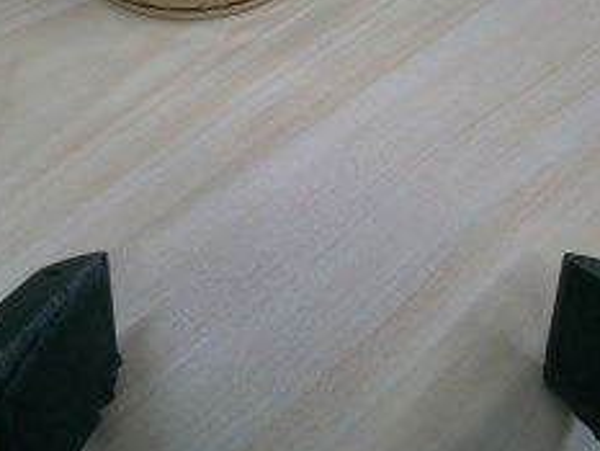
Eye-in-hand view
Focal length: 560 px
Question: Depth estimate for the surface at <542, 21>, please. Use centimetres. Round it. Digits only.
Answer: 16

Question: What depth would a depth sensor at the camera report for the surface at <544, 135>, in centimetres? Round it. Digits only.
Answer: 14

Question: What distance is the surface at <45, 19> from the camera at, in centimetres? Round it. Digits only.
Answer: 15

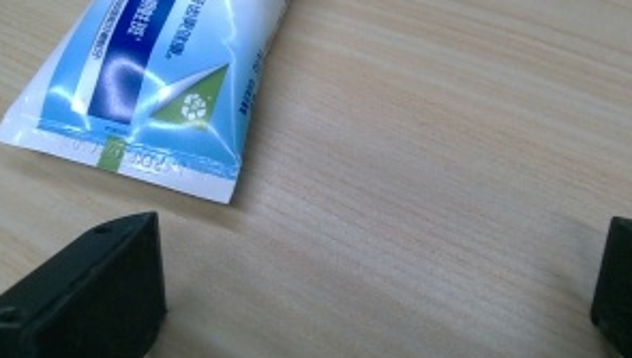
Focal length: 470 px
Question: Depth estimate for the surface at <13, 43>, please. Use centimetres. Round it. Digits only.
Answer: 14

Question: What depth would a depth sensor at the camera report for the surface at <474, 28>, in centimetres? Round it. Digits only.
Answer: 14

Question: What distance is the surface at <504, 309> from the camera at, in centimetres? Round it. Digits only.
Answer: 10

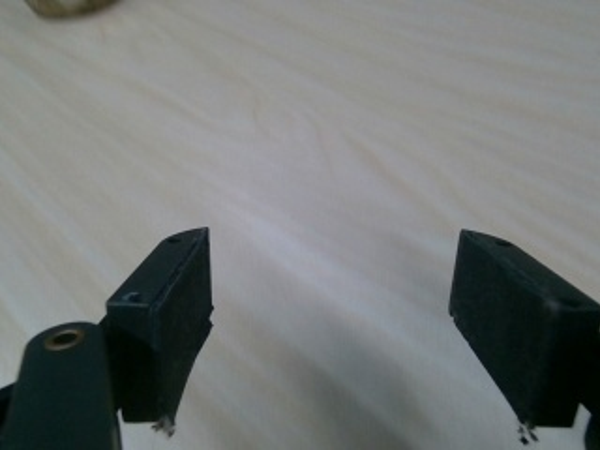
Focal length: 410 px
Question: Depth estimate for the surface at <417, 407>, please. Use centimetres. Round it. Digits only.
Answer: 13

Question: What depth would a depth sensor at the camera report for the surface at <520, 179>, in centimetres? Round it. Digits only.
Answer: 18

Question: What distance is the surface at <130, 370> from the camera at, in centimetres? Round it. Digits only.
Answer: 7

